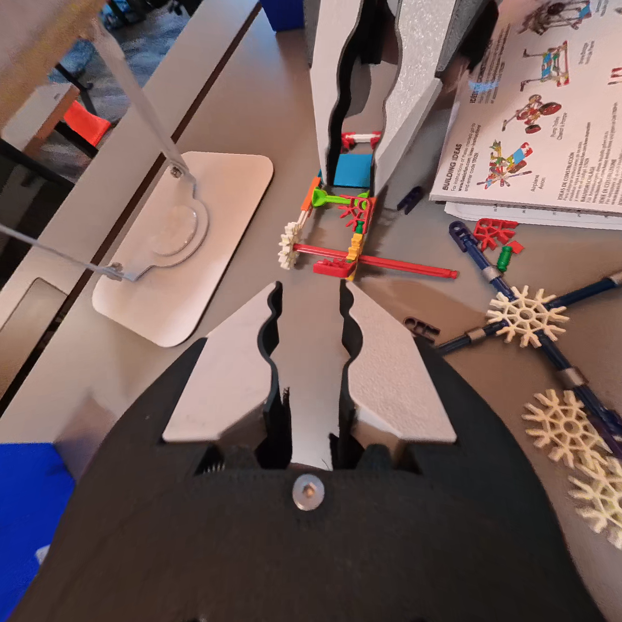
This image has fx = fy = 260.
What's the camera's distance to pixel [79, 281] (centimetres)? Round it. 33
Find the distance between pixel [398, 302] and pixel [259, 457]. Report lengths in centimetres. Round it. 15
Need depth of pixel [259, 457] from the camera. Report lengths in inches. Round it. 7
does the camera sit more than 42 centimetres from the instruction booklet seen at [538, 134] no
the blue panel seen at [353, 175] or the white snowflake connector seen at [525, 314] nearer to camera white snowflake connector
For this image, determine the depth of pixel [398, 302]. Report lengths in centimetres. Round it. 19
